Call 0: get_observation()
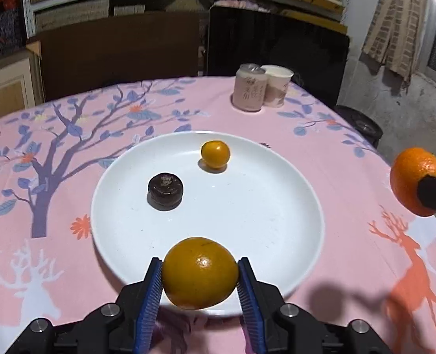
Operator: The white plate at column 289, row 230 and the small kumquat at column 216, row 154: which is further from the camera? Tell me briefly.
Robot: I'd go with the small kumquat.
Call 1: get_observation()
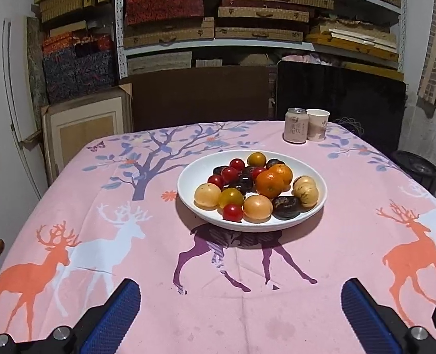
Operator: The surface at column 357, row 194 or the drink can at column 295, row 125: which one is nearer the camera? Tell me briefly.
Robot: That's the surface at column 357, row 194.
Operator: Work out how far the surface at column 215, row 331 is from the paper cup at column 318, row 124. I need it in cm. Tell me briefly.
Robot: It's about 59.7 cm.
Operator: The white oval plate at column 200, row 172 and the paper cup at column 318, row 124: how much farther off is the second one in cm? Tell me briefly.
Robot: Around 16.9 cm, I think.
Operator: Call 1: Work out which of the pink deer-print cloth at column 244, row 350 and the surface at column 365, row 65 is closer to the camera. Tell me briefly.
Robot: The pink deer-print cloth at column 244, row 350 is in front.
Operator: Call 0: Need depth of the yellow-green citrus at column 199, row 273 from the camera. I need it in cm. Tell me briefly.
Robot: About 9.9 cm.
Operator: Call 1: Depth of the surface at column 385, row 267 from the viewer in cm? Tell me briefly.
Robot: It's roughly 26.8 cm from the lens.
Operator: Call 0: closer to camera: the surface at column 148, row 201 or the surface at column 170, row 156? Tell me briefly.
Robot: The surface at column 148, row 201, it seems.
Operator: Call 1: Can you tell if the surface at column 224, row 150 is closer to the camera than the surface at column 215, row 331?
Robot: No
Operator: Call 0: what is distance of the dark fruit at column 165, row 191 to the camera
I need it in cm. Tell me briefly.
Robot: Roughly 26.0 cm.
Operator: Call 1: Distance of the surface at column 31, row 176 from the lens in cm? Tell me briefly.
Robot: It's roughly 128.8 cm from the lens.
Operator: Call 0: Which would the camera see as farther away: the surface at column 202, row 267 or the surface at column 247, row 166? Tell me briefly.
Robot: The surface at column 247, row 166.
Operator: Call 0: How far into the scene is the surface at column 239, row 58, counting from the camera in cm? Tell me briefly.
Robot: The camera is 119.6 cm from the surface at column 239, row 58.
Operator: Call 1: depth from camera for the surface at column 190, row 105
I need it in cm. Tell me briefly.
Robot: It's 145.1 cm away.
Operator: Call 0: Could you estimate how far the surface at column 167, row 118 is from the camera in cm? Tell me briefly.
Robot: Approximately 43.4 cm.
